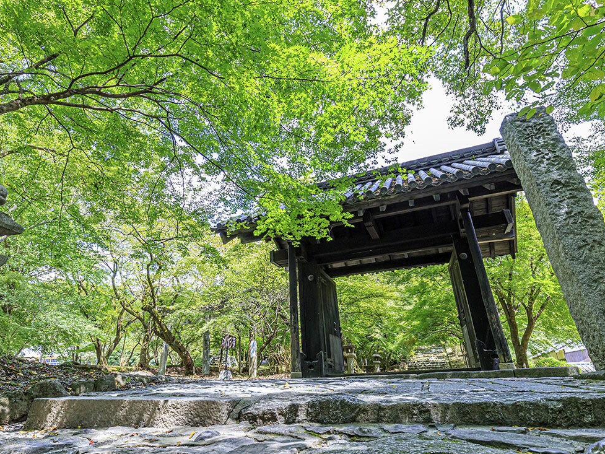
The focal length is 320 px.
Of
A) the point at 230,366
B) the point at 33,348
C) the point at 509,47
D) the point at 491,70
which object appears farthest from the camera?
the point at 230,366

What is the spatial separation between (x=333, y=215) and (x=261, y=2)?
2.80 m

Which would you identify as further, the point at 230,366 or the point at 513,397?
the point at 230,366

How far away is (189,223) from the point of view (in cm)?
597

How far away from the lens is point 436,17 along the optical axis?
6858 mm

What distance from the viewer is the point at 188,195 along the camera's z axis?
6.30 m

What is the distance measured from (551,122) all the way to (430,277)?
27.3 ft

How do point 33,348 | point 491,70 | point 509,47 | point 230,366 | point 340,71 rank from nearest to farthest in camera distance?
point 491,70, point 340,71, point 509,47, point 33,348, point 230,366

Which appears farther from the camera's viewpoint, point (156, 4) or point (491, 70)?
point (156, 4)

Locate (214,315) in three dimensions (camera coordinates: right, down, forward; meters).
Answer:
(-3.62, 3.57, 12.94)

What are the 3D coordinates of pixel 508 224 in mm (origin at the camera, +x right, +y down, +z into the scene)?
(3741, -56, 6340)

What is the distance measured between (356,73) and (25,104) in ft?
15.0

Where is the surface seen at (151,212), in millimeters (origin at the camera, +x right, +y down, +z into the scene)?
(-2794, -265, 5719)

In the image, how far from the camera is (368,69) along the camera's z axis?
4.18m

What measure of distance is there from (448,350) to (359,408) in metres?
22.5

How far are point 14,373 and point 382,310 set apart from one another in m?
11.4

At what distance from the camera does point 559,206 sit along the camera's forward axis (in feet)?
10.8

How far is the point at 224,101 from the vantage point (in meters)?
4.21

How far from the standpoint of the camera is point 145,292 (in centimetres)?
1305

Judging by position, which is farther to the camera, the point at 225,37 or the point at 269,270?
the point at 269,270

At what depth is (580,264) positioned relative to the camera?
3070 mm

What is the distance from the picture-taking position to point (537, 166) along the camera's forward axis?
3.53 metres

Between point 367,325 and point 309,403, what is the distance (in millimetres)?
12247
